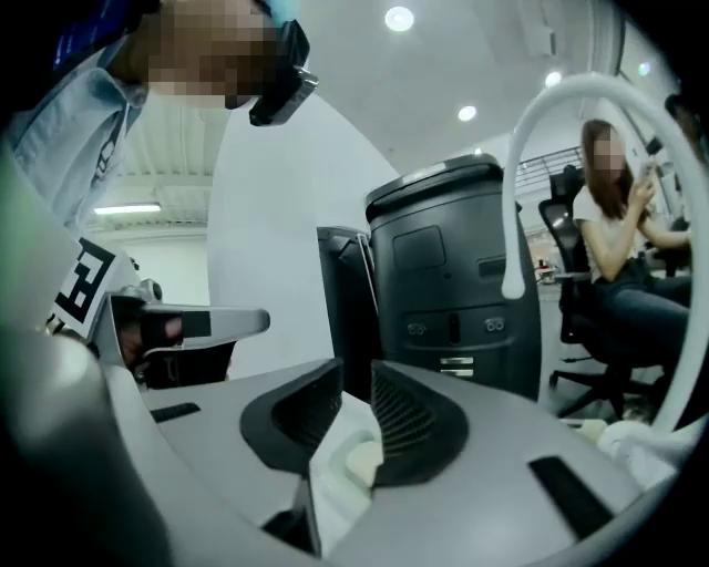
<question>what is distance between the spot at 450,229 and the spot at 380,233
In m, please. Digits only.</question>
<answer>0.252</answer>
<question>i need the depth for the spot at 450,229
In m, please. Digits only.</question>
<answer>0.485</answer>
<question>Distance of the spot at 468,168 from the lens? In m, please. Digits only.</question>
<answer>0.419</answer>
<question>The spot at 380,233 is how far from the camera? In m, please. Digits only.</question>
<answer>0.625</answer>
